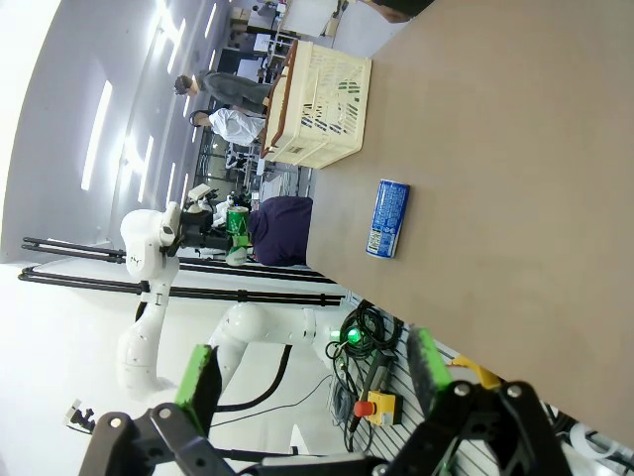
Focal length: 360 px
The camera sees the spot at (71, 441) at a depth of 110.6 centimeters.
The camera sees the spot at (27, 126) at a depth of 161.5 centimeters.
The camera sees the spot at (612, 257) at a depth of 23.0 centimeters.
